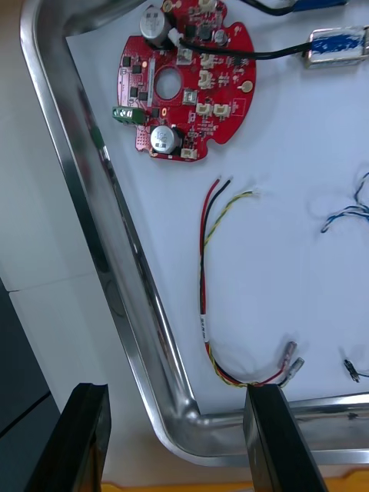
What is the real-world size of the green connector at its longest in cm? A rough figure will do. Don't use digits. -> Two centimetres
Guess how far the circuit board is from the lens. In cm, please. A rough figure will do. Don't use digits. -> Eighteen centimetres
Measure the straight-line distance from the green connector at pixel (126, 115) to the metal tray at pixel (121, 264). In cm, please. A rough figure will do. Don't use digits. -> Ten centimetres
